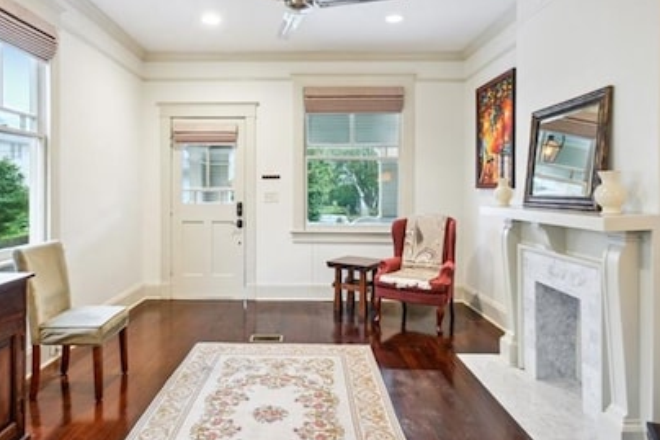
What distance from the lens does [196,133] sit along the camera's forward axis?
508 centimetres

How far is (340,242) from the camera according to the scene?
5.26 meters

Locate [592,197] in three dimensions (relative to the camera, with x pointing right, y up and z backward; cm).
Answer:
(142, 13, -253)

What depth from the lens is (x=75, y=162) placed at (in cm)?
358

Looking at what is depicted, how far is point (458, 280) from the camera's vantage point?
17.5ft

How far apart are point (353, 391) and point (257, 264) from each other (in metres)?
2.55

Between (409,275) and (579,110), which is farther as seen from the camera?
(409,275)

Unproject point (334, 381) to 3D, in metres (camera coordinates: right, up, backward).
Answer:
(0.02, -1.07, -3.11)

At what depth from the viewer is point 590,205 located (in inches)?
100

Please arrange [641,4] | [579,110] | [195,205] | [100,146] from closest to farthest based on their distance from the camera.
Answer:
[641,4]
[579,110]
[100,146]
[195,205]

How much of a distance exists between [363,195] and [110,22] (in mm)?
3175

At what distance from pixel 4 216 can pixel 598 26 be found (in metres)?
3.80

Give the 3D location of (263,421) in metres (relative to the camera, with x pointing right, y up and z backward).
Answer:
(-0.37, -1.10, -2.57)

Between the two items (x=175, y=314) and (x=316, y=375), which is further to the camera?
(x=175, y=314)

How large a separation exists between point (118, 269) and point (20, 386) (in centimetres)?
244

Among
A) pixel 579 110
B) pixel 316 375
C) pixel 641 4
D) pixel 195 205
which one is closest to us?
pixel 641 4

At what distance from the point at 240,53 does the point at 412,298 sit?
3266 mm

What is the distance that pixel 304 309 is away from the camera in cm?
489

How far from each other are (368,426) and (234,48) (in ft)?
13.2

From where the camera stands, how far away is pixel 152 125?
5074mm

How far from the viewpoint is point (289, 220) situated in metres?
5.23

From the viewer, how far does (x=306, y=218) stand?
5.27 metres

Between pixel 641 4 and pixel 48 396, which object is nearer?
pixel 641 4
